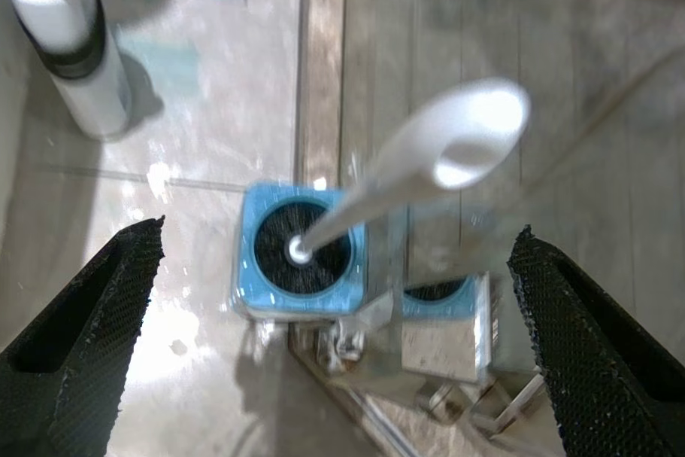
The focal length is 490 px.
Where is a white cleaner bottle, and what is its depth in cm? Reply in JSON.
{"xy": [62, 16], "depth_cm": 34.0}
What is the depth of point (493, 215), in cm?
59.9
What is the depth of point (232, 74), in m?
0.582
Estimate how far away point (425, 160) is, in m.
0.136
